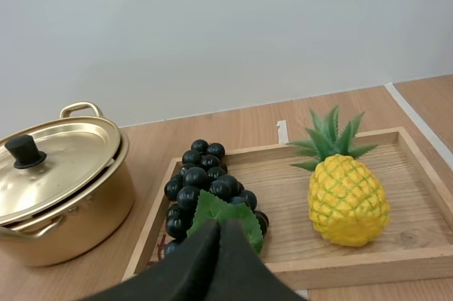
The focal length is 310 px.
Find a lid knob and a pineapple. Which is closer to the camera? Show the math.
Lid knob: at (22, 146), depth ≈ 29.0 cm
Pineapple: at (349, 207), depth ≈ 20.9 cm
Compare the depths: 20.9 < 29.0
Closer: pineapple
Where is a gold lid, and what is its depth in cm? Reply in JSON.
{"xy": [76, 146], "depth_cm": 32.9}
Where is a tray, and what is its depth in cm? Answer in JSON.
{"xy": [430, 241], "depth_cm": 23.5}
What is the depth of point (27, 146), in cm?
29.4
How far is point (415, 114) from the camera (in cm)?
39.1
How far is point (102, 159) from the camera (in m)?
0.297
